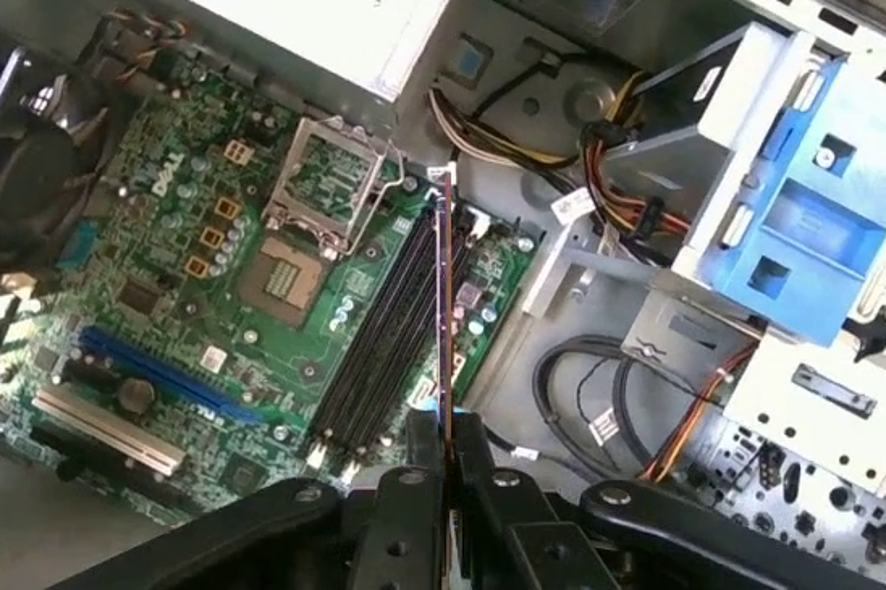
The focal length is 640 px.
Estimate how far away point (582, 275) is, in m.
0.349
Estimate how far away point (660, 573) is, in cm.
9.8
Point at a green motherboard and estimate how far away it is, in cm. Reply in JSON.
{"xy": [240, 304], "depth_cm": 35.7}
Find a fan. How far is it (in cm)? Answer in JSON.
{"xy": [5, 147], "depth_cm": 23.4}
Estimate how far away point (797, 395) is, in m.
0.209
